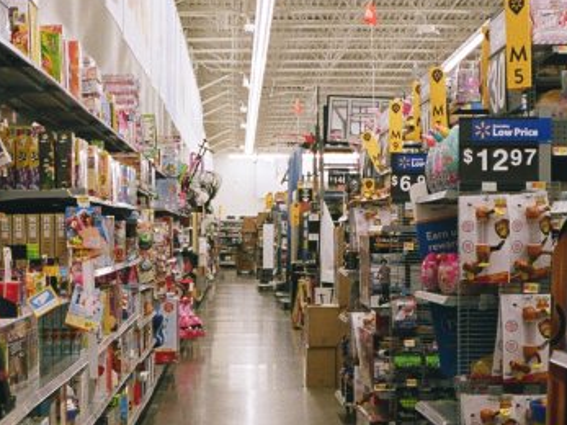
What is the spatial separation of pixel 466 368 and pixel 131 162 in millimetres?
3698

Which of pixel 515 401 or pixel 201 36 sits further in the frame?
pixel 201 36

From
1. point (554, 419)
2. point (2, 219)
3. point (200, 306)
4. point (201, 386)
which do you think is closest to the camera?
point (554, 419)

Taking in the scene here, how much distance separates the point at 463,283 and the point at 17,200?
2.01 meters

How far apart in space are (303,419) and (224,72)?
19.3 metres

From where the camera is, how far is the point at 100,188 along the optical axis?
5.03m

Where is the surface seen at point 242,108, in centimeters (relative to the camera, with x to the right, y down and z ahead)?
(-141, -357, 3148)

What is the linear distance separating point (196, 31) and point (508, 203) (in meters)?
19.0

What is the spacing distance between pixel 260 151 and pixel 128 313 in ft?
119

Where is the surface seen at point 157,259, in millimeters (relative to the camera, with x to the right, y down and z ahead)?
(-1262, 465, 9265)

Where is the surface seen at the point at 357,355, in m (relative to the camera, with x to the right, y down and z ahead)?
(0.56, 1.09, 7.06)

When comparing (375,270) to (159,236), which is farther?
(159,236)

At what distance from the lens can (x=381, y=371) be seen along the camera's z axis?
19.7 feet

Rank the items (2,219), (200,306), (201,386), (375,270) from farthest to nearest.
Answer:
(200,306), (201,386), (375,270), (2,219)

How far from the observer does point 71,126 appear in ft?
19.4

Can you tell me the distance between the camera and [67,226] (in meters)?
4.06

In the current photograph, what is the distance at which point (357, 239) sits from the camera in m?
7.64

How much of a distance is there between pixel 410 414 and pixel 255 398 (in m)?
3.09

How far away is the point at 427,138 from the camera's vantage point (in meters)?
6.35

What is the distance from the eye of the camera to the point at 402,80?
2711 centimetres

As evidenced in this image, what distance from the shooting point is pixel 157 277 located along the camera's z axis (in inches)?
372

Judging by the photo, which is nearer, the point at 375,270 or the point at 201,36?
the point at 375,270

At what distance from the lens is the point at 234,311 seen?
17546 mm
